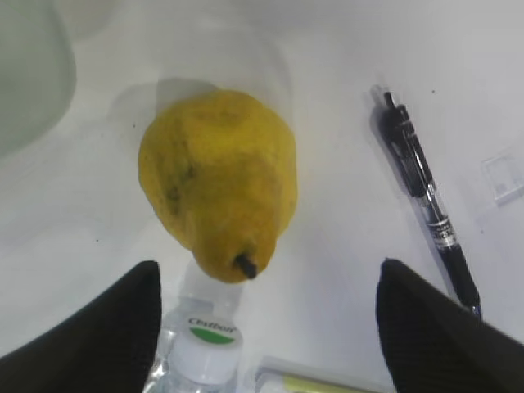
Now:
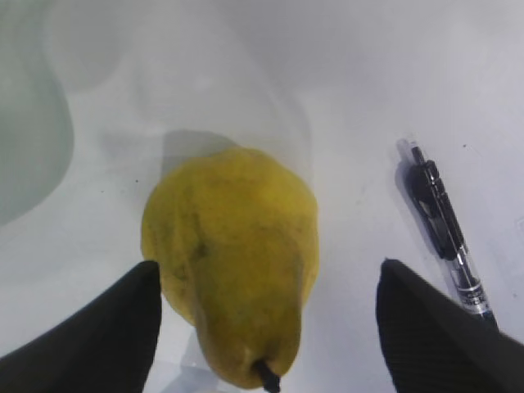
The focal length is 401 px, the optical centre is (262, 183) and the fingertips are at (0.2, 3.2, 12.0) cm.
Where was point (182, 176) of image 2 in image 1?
[172, 110]
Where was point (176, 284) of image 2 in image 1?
[170, 204]
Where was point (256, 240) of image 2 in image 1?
[237, 162]
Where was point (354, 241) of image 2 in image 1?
[332, 181]
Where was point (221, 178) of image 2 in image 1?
[207, 111]
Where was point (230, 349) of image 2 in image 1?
[216, 247]
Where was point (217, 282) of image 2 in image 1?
[204, 195]
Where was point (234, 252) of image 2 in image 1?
[218, 172]
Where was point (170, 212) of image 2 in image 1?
[163, 142]
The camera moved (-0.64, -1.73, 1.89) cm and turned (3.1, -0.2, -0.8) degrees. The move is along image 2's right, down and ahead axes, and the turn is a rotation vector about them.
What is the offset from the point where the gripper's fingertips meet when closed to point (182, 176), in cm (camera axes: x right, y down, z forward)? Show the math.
In image 1: (172, 110)
Lens distortion: small
Without the rotation = (172, 110) rotated by (-3.1, 0.2, 0.8) degrees = (175, 131)
Parallax in y = 131 - 176 = -45 px
Pixels from centre = 131 - 183 = -52 px
Depth = (focal length × move down - pixels from centre × move ahead) / parallax = (401 × (-1.73) - (-52) × 1.89) / (-45) = (-693.73 - (-98.28)) / (-45) = -595.45 / (-45) = 13.2 cm
Right of the camera = (x - centre x) × depth / focal length = (182 - 262) × 13.2 / 401 = -2.6 cm
Down from the camera = (y - centre y) × depth / focal length = (176 - 183) × 13.2 / 401 = -0.2 cm
From the fingertips = (right, down, depth) - fingertips = (-2.6, -0.2, 13.2) - (0.2, 3.2, 12.0) = (-2.8, -3.4, 1.2) cm
Would closing now pinch that exact spot? no
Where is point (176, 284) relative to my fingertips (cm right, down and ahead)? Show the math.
In image 1: (170, 204)
Lens distortion: small
Without the rotation = (170, 204) rotated by (-3.1, 0.2, 0.8) degrees = (171, 225)
Parallax in y = 225 - 284 = -59 px
Pixels from centre = 225 - 183 = 42 px
Depth = (focal length × move down - pixels from centre × move ahead) / parallax = (401 × (-1.73) - 42 × 1.89) / (-59) = (-693.73 - 79.38) / (-59) = -773.11 / (-59) = 13.1 cm
Right of the camera = (x - centre x) × depth / focal length = (176 - 262) × 13.1 / 401 = -2.8 cm
Down from the camera = (y - centre y) × depth / focal length = (284 - 183) × 13.1 / 401 = 3.3 cm
From the fingertips = (right, down, depth) - fingertips = (-2.8, 3.3, 13.1) - (0.2, 3.2, 12.0) = (-3.0, 0.1, 1.1) cm
Would closing now pinch that exact spot? maybe
